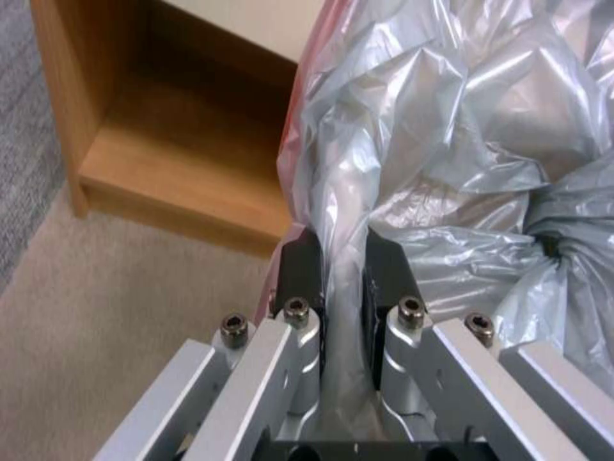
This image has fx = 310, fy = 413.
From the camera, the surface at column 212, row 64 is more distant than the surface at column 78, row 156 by 20.6 centimeters.
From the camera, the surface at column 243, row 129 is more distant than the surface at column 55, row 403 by 20.8 centimeters.
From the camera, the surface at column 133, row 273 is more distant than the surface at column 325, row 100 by 31.0 centimeters.
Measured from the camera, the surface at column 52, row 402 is 33.9 centimeters away.
